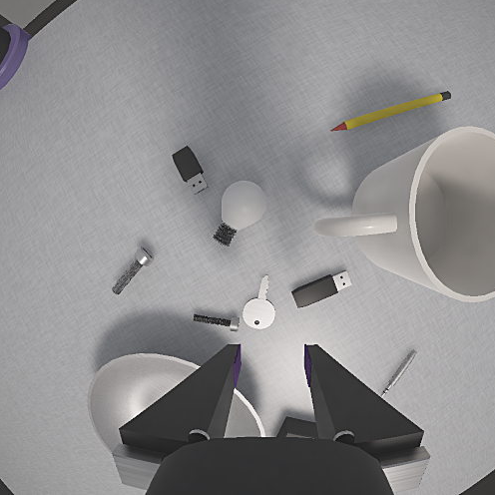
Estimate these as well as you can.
end effector lateral offset to the plug at x=400, y=371 ... 0.108 m right.
lateral and vertical gripper move to the key at x=259, y=308 ... 0.010 m left, 0.006 m up.
fingertip move to the bolt at x=141, y=259 (L/R, U/D, F/B) ... 0.098 m left, 0.043 m up, 0.058 m forward.
the USB stick at x=190, y=170 left-right offset from the jaws ... 0.061 m left.
